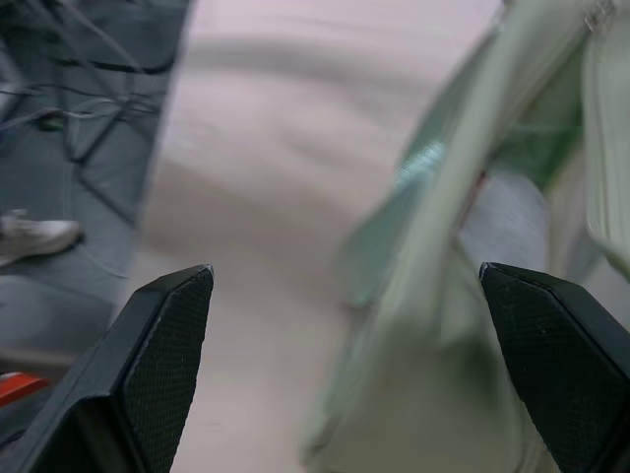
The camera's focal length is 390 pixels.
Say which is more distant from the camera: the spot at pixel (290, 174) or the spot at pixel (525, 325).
The spot at pixel (290, 174).
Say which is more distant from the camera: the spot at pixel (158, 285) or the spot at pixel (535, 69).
The spot at pixel (535, 69).
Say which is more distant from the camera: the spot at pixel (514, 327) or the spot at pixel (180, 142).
The spot at pixel (180, 142).
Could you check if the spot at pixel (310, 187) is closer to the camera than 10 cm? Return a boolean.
False
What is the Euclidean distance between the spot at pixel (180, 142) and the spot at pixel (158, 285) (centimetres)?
About 25.6 cm.
